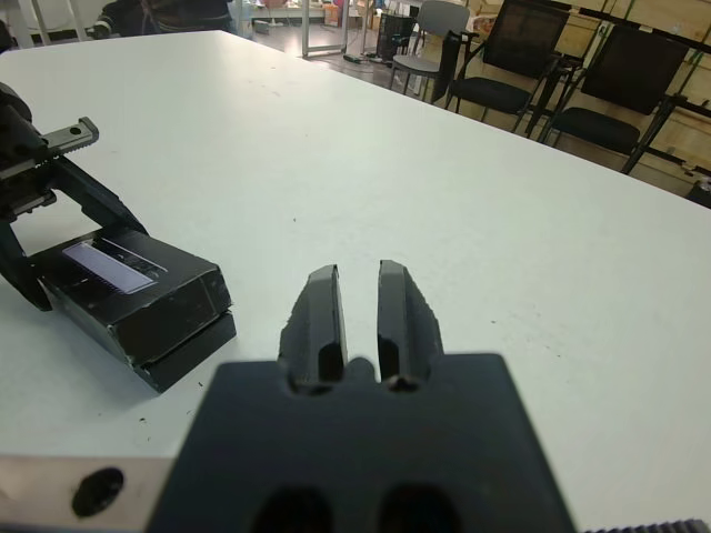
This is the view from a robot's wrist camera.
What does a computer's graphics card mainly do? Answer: It produces the images that are shown on the screen.
Estimate the camera's range to the surface at (166, 408). Answer: 16.4 cm
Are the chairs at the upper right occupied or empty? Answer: Empty
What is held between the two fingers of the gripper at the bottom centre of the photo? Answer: Nothing
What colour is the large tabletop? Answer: White
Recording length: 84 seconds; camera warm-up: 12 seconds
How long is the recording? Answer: The recording is 84 seconds long.
Which is the more faraway one, the black box seen at (193, 351) or the surface at (284, 109)? Answer: the surface at (284, 109)
